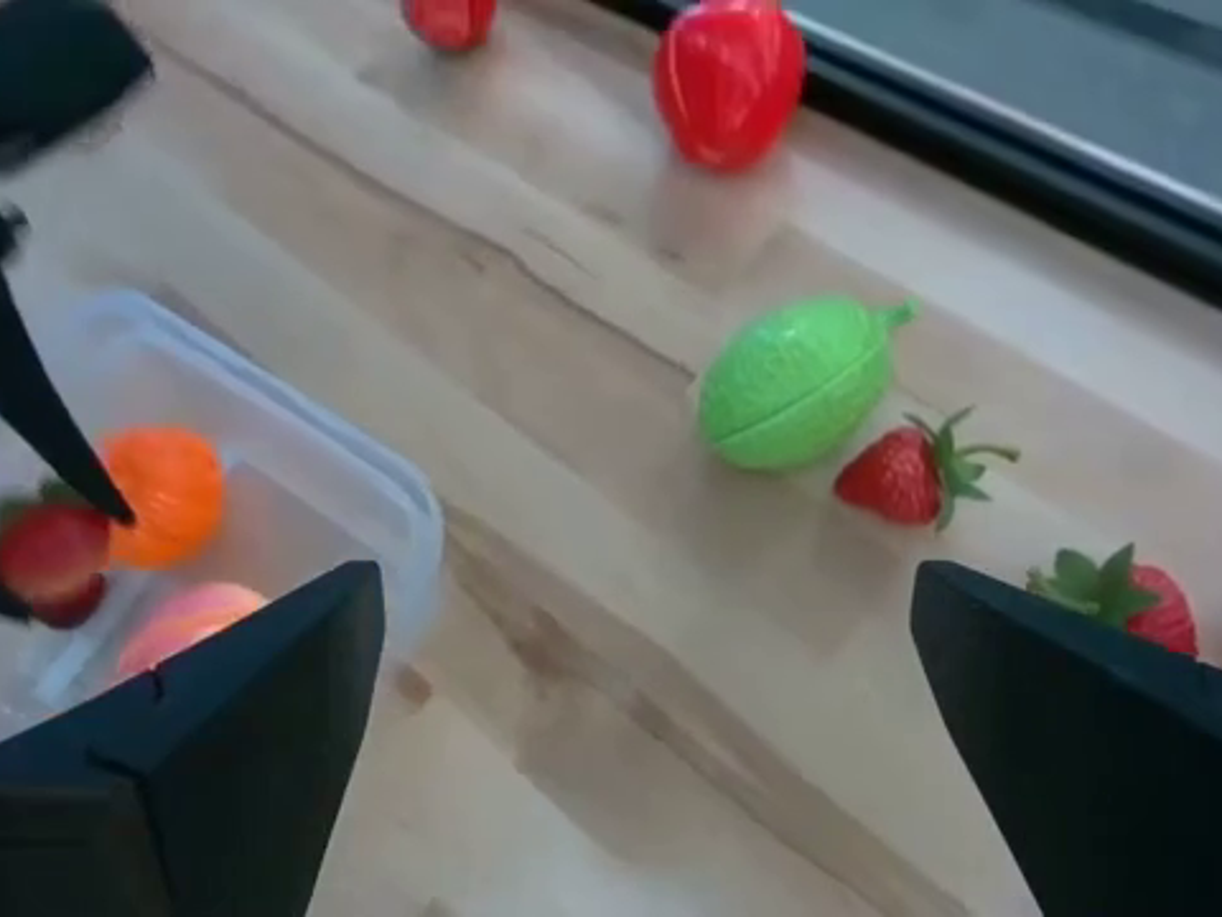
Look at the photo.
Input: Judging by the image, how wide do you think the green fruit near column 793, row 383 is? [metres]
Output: about 0.047 metres
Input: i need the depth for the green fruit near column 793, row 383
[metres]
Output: about 0.258 metres
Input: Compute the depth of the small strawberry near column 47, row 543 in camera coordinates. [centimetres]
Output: about 20.0 centimetres
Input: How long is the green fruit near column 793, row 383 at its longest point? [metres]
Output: about 0.067 metres
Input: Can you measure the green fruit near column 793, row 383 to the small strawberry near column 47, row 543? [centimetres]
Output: about 20.8 centimetres
